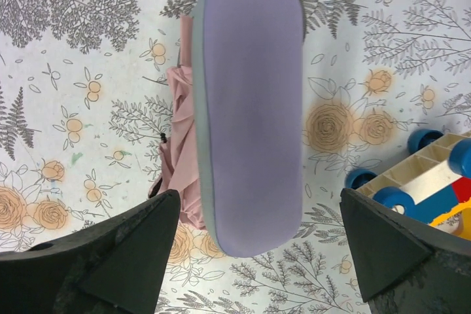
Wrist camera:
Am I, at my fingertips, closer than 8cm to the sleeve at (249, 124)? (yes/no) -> Yes.
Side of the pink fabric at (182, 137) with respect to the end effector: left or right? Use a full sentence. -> The side of the gripper that the pink fabric at (182, 137) is on is the left.
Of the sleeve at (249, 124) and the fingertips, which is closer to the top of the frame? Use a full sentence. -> The sleeve at (249, 124) is closer to the top edge than the fingertips.
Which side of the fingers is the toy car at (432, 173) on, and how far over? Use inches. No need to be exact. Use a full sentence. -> The side-to-side move that centers the gripper on the toy car at (432, 173) is 5in right.
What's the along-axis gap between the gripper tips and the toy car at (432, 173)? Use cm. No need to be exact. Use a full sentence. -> Measured along the approach axis, the fingertips are short of the toy car at (432, 173) by 4cm.
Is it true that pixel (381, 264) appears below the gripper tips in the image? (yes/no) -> Yes.
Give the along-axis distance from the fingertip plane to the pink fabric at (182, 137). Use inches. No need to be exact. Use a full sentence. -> Along the gripper's pointing direction, the pink fabric at (182, 137) lies ahead of the fingertips by 2in.
